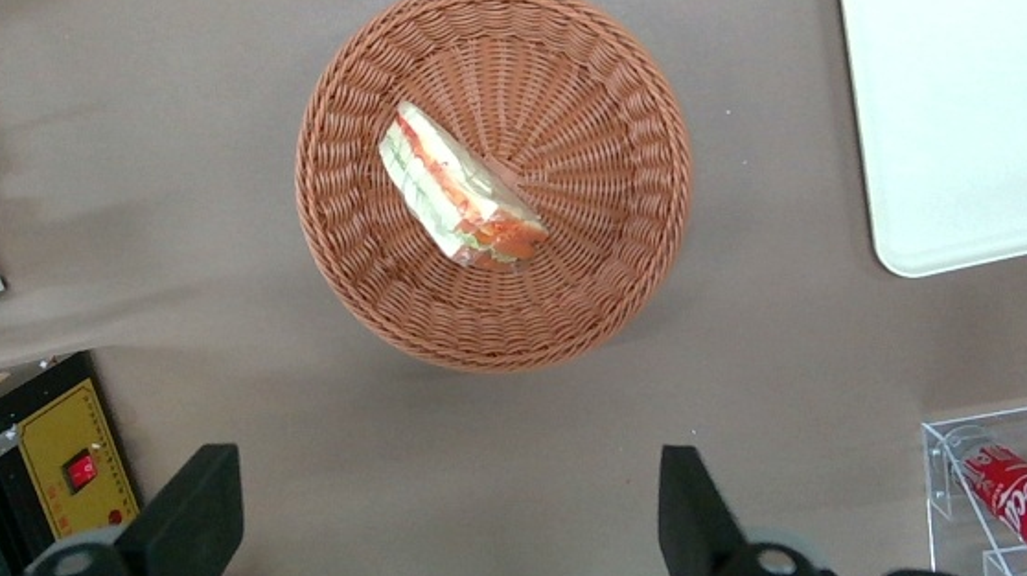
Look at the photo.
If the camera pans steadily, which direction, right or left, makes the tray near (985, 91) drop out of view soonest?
Left
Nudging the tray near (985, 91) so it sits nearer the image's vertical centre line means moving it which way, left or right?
Left
